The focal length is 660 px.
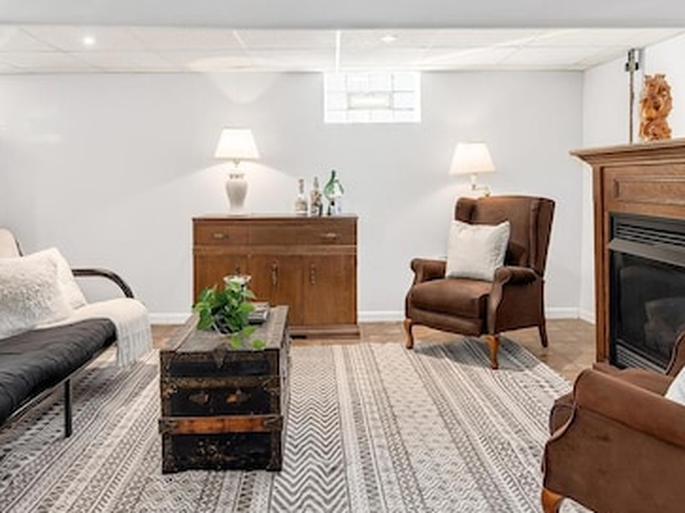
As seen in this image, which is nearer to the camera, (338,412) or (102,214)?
(338,412)

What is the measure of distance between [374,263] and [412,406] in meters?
2.35

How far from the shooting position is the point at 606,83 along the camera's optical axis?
544 cm

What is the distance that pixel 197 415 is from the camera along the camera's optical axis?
9.46 ft

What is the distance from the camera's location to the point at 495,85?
19.1 feet

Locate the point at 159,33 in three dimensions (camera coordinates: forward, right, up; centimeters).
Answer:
(426, -122, 149)

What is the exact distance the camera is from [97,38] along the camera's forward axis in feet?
14.5

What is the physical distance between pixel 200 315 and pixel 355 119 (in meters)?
3.24

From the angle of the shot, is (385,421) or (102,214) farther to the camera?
(102,214)

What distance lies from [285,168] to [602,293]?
2860mm

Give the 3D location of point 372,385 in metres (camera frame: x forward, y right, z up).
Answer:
(4.12, 0.18, -0.78)

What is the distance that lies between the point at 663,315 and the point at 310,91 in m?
3.40

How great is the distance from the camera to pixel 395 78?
588cm

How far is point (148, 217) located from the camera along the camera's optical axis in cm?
586

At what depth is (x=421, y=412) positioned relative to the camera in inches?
145

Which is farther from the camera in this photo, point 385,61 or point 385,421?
point 385,61

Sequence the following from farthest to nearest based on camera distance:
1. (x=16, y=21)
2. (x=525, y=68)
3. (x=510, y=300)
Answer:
(x=525, y=68) → (x=510, y=300) → (x=16, y=21)

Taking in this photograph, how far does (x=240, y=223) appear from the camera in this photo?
17.1 feet

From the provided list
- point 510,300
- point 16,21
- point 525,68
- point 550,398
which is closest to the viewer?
point 16,21

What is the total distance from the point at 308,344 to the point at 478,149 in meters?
2.15

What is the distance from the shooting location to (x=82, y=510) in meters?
2.61

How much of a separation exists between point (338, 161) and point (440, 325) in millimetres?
1886

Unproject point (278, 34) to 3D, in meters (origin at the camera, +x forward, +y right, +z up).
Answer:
(4.37, -0.44, 1.50)
